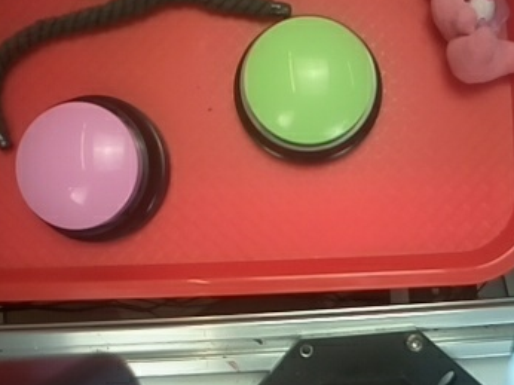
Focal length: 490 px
lens-to-green button distance = 11.1 inches
the green button width = 3.3 inches
